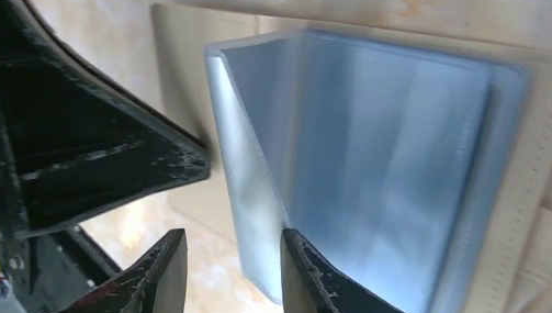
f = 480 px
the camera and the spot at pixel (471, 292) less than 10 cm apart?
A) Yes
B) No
B
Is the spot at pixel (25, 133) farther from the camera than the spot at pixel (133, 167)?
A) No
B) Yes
A
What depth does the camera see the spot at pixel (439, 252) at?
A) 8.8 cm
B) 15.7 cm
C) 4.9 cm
B
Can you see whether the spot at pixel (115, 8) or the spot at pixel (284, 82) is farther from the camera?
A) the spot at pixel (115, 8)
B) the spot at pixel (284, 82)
A
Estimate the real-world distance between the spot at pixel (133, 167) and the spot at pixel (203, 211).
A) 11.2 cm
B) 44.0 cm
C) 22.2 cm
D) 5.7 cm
D
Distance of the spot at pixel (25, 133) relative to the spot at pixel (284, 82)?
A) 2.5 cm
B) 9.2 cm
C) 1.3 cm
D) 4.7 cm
B
